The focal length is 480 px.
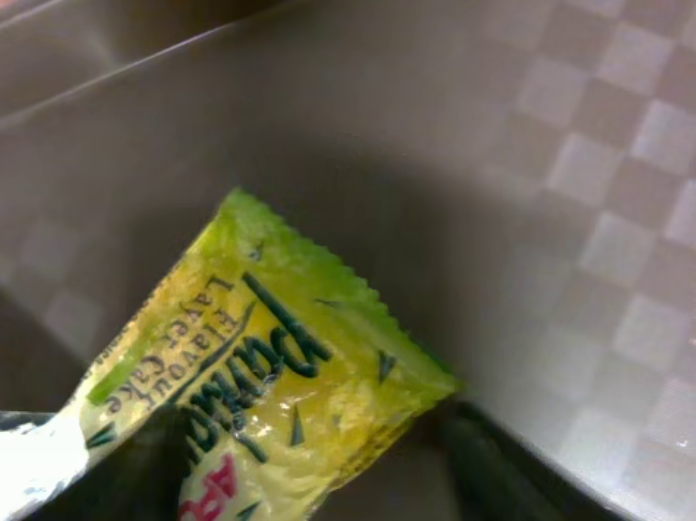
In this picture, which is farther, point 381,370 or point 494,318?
point 494,318

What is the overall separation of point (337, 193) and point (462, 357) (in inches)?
1.71

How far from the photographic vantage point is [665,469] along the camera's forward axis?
98mm

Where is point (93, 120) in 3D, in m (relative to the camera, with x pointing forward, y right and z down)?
(0.107, -0.060, -0.033)

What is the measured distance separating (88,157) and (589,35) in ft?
0.37

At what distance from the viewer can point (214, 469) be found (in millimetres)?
76

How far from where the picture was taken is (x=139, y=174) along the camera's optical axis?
10.6cm

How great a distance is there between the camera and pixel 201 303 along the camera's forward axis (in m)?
0.08

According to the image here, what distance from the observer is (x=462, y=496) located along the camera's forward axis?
8.9 cm

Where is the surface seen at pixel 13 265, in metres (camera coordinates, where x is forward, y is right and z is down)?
(0.106, -0.078, 0.001)

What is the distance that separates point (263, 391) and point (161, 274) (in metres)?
0.04

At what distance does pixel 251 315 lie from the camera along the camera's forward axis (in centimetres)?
7.7

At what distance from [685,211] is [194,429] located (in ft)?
0.34

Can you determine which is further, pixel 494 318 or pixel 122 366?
pixel 494 318

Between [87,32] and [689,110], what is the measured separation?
13.4 centimetres

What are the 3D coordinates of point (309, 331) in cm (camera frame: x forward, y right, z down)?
(7.6, -0.6, 1.1)

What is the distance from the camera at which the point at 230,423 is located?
76 millimetres

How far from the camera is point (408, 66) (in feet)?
0.34

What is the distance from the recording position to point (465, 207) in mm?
103

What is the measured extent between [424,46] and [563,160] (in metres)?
0.04
